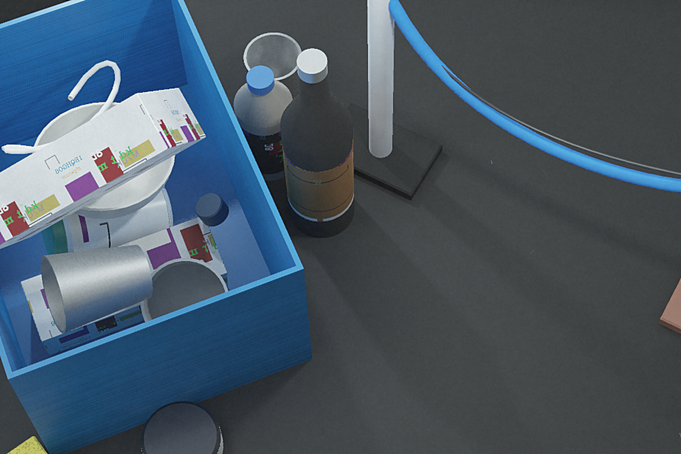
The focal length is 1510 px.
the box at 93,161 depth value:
139 centimeters.
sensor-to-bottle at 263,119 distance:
166 centimeters.
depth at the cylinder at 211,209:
163 centimeters.
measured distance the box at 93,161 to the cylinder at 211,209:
27 centimeters.
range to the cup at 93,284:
147 centimeters.
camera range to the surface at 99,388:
151 centimeters.
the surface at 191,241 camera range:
165 centimeters.
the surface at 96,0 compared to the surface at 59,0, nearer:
The surface at 96,0.
